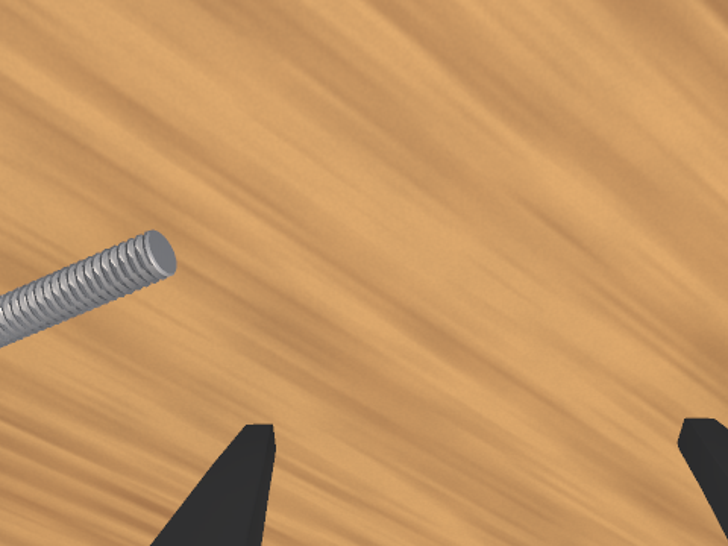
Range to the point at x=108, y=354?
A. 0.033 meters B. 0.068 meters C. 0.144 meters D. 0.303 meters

C

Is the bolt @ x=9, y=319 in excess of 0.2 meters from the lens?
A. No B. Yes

A

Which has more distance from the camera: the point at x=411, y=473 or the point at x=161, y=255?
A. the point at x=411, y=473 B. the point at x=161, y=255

A

